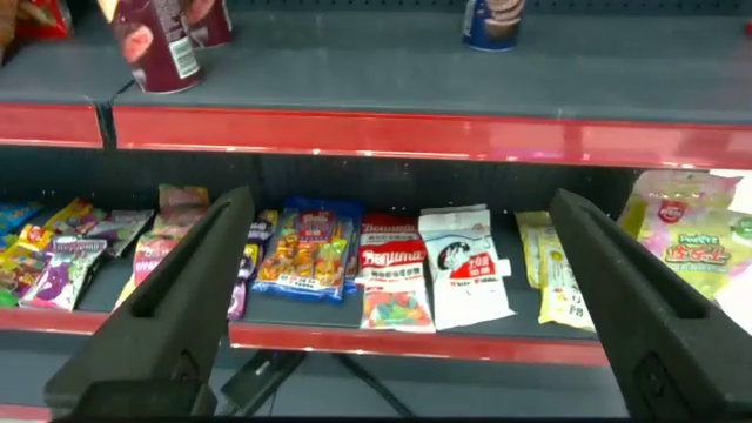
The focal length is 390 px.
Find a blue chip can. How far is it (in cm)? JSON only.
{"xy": [499, 21], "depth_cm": 43.1}
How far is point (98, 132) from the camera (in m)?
0.377
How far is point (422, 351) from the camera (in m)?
0.658
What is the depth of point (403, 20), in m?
0.538
